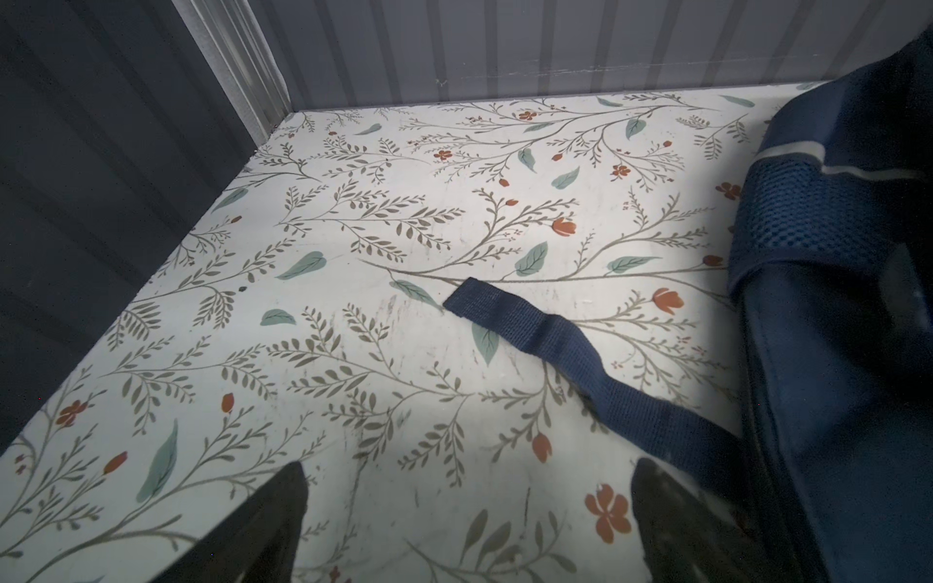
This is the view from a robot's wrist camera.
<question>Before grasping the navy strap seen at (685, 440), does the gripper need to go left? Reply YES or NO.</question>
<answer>NO</answer>
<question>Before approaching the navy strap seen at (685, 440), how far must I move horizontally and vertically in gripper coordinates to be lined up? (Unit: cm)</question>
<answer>right by 9.0 cm, down by 2.3 cm</answer>
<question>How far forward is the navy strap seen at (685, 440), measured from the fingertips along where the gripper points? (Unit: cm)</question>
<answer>around 3.1 cm</answer>
